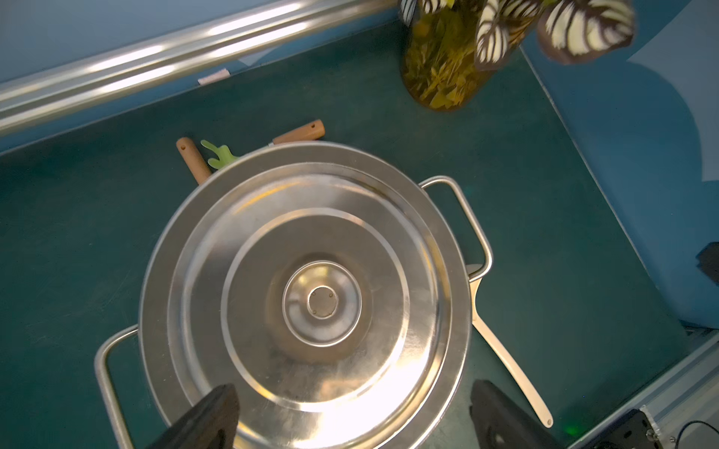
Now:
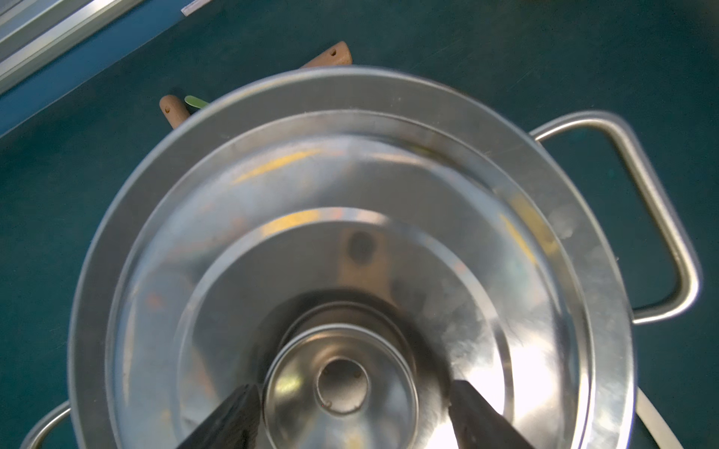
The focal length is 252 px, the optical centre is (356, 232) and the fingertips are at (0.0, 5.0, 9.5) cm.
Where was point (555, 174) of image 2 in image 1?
[430, 204]
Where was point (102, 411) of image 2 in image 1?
[162, 328]
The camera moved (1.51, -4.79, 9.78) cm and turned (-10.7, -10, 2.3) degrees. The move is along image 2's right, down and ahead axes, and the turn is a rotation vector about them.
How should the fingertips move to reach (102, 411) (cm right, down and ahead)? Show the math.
Match in image 1: (162, 328)
Lens distortion: small
Without the rotation = (162, 328) rotated by (10.7, 10, -2.3) degrees = (234, 276)
Parallax in y = 276 - 411 = -135 px
Pixels from centre = 276 - 232 = 44 px
Depth = (focal length * move down - pixels from centre * move ahead) / parallax = (252 * (-4.79) - 44 * 9.78) / (-135) = (-1207.08 - 430.32) / (-135) = -1637.4 / (-135) = 12.1 cm
Right of the camera ~ -12.3 cm
Down from the camera ~ 8.1 cm
From the fingertips = (right, down, depth) - fingertips = (-12.3, 8.1, 12.1) - (0.0, 5.0, 9.5) = (-12.3, 3.1, 2.6) cm
Would closing now pinch that exact spot? no
